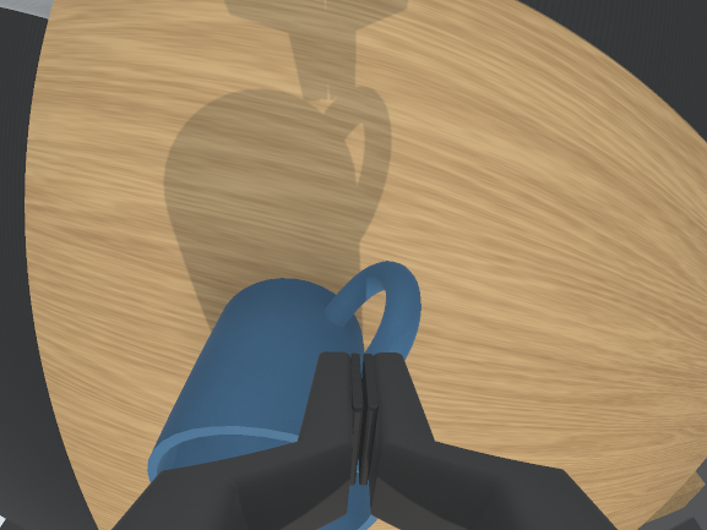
1. Estimate the distance from the camera to the mug located at (x=277, y=375).
9.5cm
2. Need depth of point (x=518, y=430) from the camera.
20.5cm
3. Point (x=471, y=229) to the mug located at (x=277, y=375), how far?
10.3cm
4. Could you estimate how far point (x=381, y=182) is from the camera?
14.4cm
5. How far away from the viewer does point (x=528, y=225) sit?
15.4cm
6. How far does point (x=38, y=189) lie from the point of view of this shot?
13.1cm
